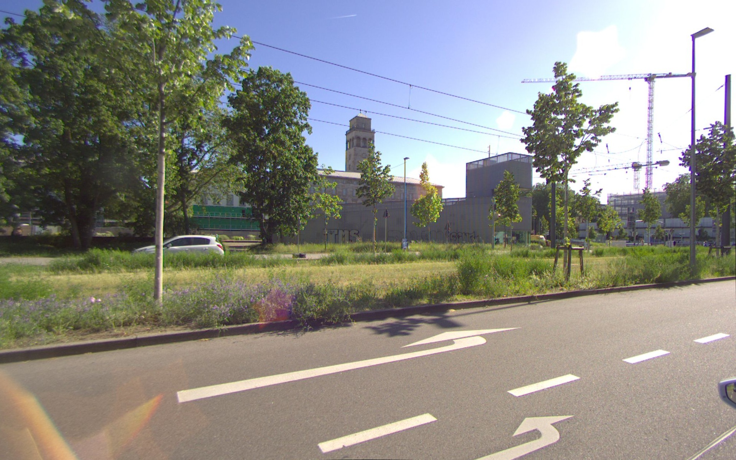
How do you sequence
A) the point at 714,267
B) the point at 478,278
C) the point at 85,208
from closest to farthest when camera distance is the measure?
the point at 478,278, the point at 714,267, the point at 85,208

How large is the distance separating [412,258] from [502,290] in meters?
9.70

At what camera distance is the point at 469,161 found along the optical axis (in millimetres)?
61941

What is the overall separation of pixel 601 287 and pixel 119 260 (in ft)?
47.4

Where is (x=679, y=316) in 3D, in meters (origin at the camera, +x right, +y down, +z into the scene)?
(5.54, 1.44, 6.78)

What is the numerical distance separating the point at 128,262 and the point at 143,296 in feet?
27.4

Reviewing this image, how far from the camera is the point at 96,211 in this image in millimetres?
27230

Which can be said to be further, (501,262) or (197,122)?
(501,262)

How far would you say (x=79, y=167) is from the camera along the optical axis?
28526 mm

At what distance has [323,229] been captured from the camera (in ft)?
138

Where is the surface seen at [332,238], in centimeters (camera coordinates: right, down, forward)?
(-434, 61, 4272)

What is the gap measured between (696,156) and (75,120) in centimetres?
3568

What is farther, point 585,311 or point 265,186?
point 265,186

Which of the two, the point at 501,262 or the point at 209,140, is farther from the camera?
the point at 209,140

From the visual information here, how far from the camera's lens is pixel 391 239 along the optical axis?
3970cm

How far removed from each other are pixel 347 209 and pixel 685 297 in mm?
36436

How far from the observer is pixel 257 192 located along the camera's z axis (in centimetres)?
3309

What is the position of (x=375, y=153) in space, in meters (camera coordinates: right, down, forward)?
(0.24, -4.09, 20.24)

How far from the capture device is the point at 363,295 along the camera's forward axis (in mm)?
7391

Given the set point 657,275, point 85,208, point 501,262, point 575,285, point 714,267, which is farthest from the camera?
point 85,208

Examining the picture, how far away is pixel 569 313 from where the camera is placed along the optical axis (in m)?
6.77

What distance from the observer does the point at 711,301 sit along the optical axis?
27.1ft

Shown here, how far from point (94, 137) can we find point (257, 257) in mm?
21343
